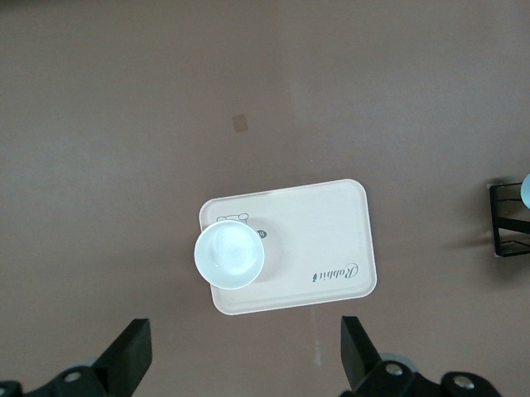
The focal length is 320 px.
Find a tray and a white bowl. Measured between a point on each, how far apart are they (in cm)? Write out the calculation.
Tray: at (313, 227), depth: about 58.6 cm
White bowl: at (228, 247), depth: about 57.9 cm
Difference across the image: about 15.7 cm
Depth difference = 58.6 - 57.9 = 0.7 cm
Total distance = sqrt(difference across the image^2 + depth difference^2) = sqrt(15.7^2 + 0.7^2) = 15.7 cm
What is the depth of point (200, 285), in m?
0.600
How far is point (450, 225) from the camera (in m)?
0.582
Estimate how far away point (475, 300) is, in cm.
58.8
